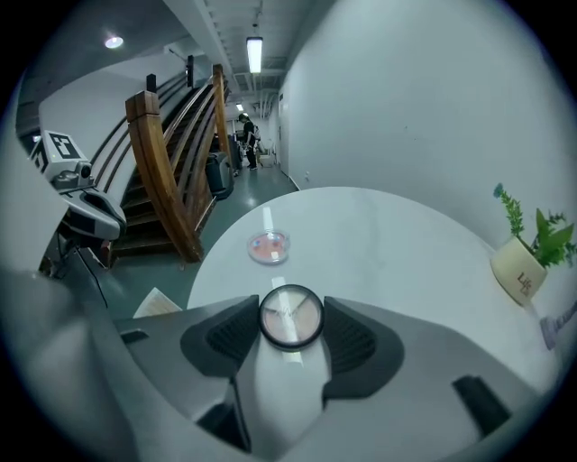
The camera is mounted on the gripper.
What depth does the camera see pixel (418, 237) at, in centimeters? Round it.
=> 19 centimetres.
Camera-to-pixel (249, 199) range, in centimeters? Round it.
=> 211 centimetres.
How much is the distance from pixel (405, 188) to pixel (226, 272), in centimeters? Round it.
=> 66 centimetres.
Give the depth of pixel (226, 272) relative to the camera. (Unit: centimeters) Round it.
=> 14 centimetres.
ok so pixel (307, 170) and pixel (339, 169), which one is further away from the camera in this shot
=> Pixel (307, 170).
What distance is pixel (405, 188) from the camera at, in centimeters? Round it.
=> 46 centimetres.
